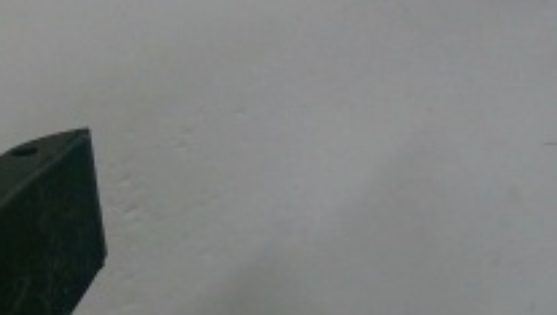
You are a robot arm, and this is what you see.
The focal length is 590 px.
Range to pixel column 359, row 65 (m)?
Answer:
0.180 m
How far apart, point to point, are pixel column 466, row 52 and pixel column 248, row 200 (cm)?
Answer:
8.7 cm
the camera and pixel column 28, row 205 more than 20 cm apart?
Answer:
nope
